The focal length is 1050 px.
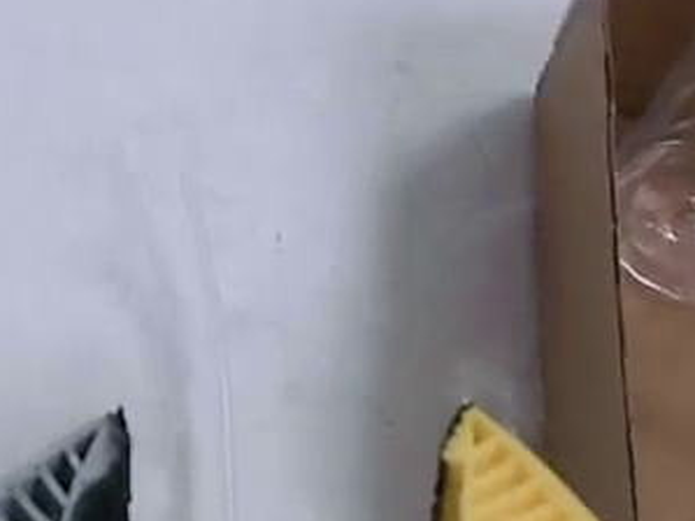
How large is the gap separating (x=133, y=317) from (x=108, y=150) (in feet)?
0.144

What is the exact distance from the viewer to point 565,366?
201 millimetres

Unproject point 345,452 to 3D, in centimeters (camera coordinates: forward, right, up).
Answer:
(20.6, 0.0, -3.8)

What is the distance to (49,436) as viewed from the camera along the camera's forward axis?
7.92 inches

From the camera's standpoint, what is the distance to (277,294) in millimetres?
222

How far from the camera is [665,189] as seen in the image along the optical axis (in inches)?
9.35

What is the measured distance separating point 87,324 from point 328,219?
5.8 cm

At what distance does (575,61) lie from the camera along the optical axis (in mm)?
217

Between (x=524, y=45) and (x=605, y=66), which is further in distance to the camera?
(x=524, y=45)

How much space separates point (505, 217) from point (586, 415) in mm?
64

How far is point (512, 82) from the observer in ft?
0.842

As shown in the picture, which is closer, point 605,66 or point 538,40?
point 605,66

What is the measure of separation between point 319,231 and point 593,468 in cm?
8.1

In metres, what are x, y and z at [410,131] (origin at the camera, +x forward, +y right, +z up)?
(0.247, 0.014, 0.030)

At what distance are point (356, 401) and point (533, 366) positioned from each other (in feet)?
0.122

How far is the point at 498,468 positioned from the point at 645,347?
0.368ft

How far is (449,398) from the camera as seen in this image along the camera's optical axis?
0.214 metres

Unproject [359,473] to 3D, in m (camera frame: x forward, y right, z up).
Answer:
(0.204, 0.002, -0.041)

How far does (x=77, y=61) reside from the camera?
249 mm

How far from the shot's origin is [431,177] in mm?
241
